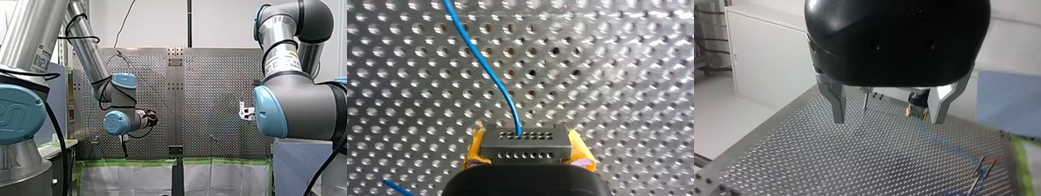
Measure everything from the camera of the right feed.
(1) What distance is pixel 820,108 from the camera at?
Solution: About 0.920 m.
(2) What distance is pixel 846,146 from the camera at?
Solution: About 0.762 m.
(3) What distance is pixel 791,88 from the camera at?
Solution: About 1.860 m.
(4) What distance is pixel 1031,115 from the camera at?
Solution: About 1.075 m.
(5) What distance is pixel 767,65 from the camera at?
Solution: About 1.824 m.
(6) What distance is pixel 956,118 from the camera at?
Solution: About 1.026 m.
